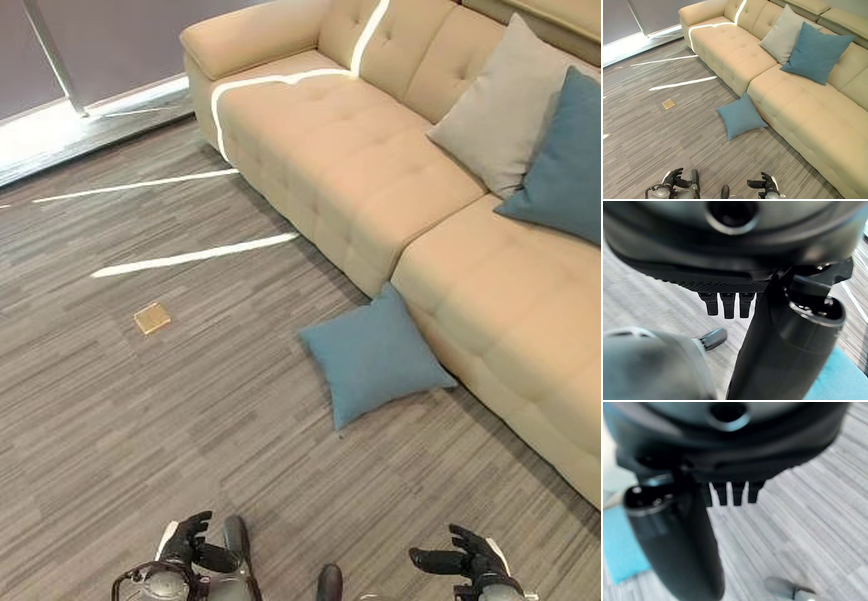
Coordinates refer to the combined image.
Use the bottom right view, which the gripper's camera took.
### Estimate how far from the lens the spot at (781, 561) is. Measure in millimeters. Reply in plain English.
Looking through the camera, the spot at (781, 561) is about 530 mm away.

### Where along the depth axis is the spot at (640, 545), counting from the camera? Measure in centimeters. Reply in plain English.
The spot at (640, 545) lies at roughly 6.1 cm from the camera.

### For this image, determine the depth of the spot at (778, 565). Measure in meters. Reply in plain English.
The camera is separated from the spot at (778, 565) by 0.529 m.

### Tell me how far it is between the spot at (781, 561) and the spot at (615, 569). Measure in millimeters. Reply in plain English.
From the spot at (781, 561) to the spot at (615, 569) it is 787 mm.

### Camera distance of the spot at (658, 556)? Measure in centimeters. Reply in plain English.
Looking through the camera, the spot at (658, 556) is about 6.3 cm away.

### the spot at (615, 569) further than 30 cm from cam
yep

